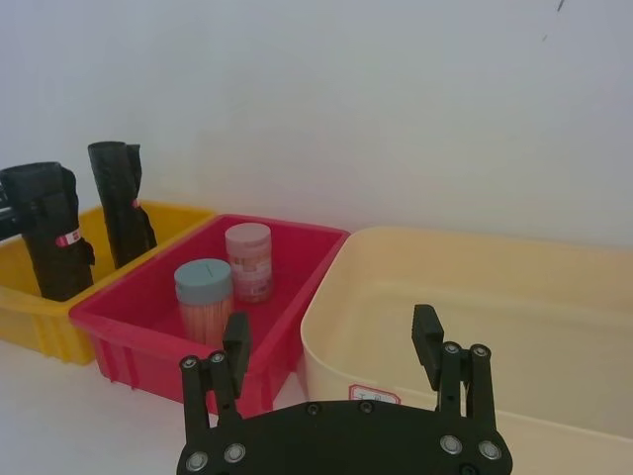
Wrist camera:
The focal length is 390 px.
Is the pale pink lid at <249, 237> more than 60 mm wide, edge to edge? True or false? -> false
